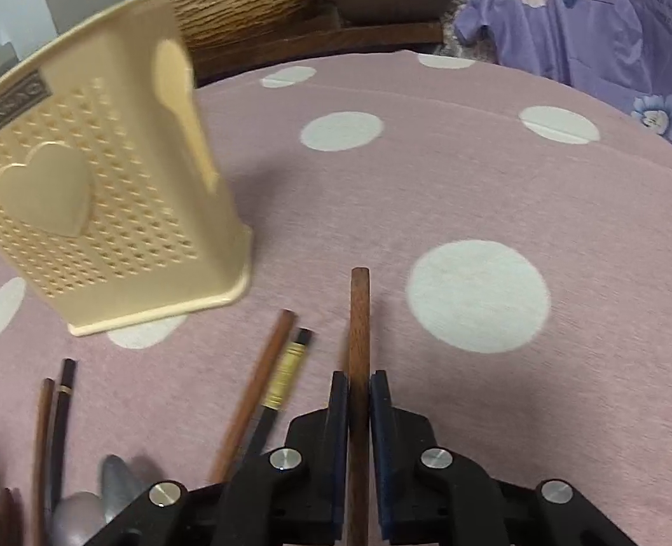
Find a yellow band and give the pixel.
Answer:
(285, 375)

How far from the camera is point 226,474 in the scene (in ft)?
0.460

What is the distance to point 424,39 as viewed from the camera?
576 millimetres

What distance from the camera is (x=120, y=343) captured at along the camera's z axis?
201mm

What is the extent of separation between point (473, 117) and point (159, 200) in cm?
25.8

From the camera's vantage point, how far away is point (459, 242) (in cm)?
20.4

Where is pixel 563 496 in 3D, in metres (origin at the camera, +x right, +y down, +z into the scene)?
(0.042, 0.041, 0.055)

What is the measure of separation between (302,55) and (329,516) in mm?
703

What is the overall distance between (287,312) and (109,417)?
11.2cm

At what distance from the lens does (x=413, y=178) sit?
0.250 metres

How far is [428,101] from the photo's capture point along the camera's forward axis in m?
0.329

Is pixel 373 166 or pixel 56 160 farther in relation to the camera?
pixel 373 166

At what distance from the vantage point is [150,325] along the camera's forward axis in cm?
20.6

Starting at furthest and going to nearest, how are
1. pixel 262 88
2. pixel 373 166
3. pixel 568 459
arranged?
1. pixel 262 88
2. pixel 373 166
3. pixel 568 459

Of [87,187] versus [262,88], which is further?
[262,88]

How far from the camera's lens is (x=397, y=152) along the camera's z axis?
275mm

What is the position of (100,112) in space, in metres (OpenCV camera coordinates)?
(-0.088, -0.060, 0.117)

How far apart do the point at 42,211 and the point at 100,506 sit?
132 mm
